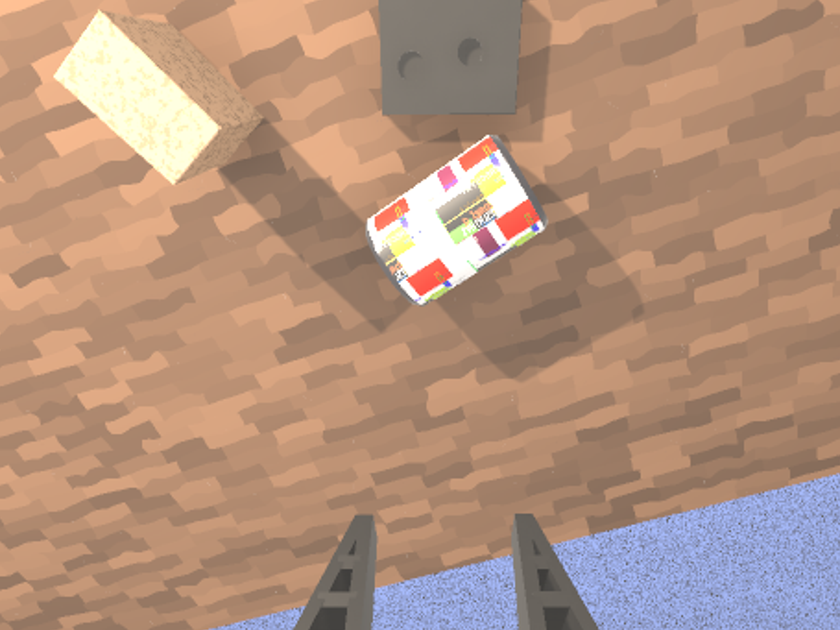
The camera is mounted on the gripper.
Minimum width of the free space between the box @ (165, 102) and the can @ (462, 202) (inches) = 3.9
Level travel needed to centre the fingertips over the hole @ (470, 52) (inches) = 4.1
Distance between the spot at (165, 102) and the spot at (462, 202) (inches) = 7.1
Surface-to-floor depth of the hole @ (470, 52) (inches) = 0.2
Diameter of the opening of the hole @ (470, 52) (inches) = 0.7
